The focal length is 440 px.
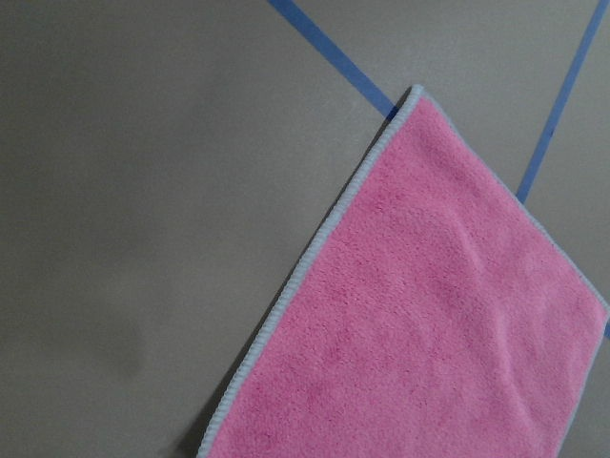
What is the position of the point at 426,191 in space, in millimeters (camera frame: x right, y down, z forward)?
(71, -23, 258)

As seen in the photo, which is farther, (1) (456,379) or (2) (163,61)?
(1) (456,379)

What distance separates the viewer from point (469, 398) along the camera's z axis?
26.9 centimetres

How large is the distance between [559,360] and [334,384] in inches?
7.32

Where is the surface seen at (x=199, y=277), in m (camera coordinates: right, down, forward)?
(-0.048, 0.021, 0.201)

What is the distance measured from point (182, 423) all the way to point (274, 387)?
4.4cm

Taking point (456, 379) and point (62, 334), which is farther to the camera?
point (456, 379)

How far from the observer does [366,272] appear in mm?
237

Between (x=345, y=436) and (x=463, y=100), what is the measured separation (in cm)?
20.9

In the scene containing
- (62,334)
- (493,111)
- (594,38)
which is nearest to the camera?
(62,334)

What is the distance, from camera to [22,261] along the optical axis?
0.171m

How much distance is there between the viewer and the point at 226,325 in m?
0.207

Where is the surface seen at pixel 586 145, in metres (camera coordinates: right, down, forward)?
(0.212, -0.064, 0.332)

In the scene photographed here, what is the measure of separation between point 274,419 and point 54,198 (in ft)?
0.455

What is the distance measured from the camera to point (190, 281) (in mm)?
199

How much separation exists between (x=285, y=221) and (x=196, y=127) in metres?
0.061

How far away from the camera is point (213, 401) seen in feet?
0.668

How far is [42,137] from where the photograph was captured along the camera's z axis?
17.4 centimetres

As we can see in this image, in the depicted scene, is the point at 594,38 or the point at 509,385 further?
the point at 594,38

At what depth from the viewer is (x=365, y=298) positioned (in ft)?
0.777

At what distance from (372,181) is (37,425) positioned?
0.188 m

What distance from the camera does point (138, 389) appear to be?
0.189 m

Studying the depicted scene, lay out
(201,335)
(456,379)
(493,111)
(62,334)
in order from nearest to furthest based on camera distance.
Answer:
(62,334) → (201,335) → (456,379) → (493,111)
